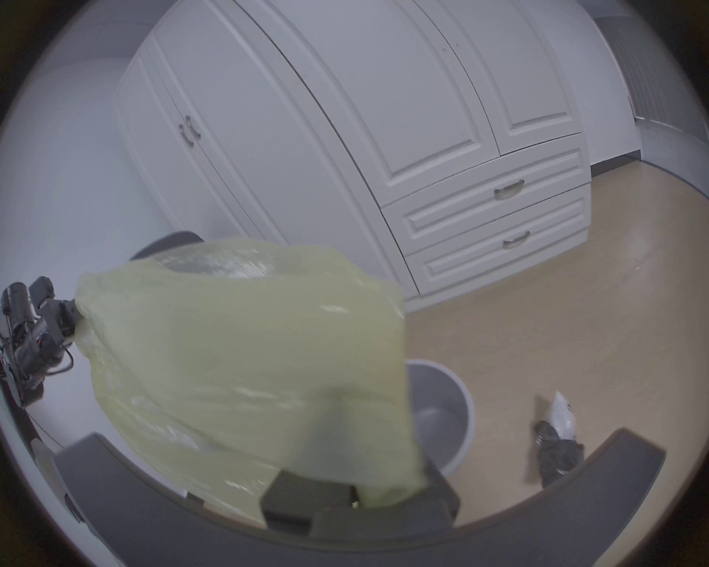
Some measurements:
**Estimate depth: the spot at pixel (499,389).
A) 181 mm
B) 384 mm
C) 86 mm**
B) 384 mm

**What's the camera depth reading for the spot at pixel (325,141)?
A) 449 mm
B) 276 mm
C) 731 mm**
A) 449 mm

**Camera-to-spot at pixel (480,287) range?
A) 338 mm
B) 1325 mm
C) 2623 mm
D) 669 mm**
D) 669 mm

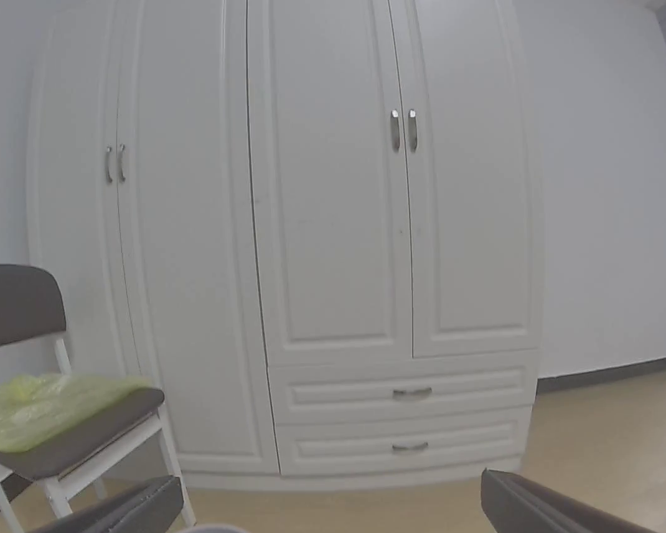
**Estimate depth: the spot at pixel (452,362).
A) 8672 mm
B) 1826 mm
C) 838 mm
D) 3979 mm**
C) 838 mm

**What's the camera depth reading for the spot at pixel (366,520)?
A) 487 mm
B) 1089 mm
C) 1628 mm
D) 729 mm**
D) 729 mm

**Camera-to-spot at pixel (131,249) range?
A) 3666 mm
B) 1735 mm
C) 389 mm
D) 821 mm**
D) 821 mm

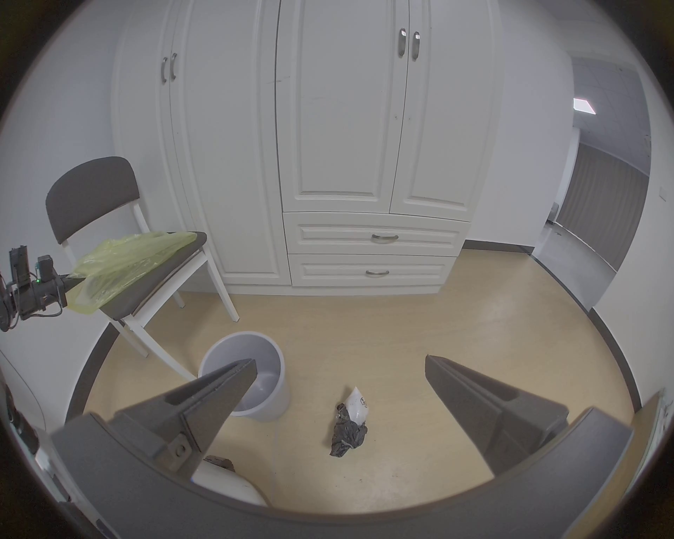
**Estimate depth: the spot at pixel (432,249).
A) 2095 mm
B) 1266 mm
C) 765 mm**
C) 765 mm

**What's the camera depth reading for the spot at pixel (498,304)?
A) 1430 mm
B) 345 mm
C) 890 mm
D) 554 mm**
C) 890 mm

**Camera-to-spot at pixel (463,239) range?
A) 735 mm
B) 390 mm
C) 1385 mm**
A) 735 mm

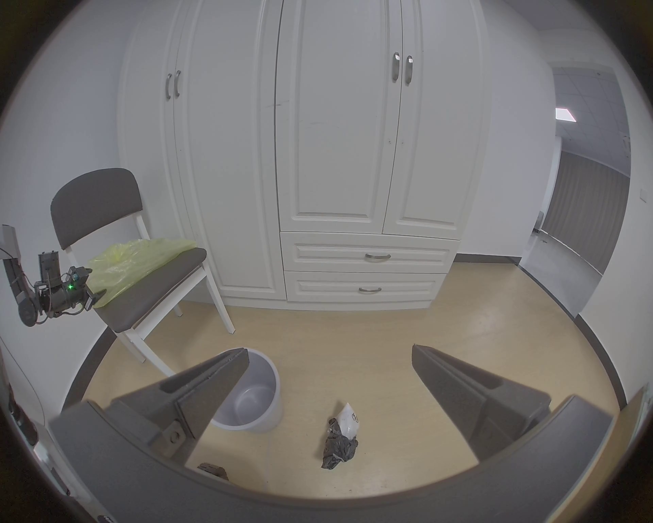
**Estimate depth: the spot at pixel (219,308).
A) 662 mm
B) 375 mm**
A) 662 mm

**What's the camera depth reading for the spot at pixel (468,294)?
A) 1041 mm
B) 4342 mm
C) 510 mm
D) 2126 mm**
A) 1041 mm

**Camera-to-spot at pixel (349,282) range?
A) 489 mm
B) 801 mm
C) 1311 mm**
B) 801 mm

